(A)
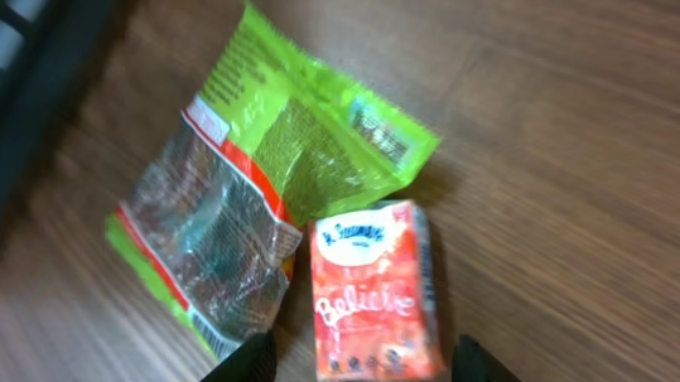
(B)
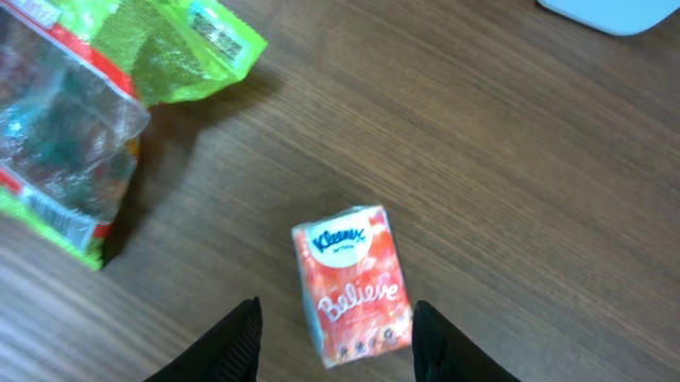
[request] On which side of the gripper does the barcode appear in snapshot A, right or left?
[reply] Left.
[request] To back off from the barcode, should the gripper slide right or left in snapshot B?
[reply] Right.
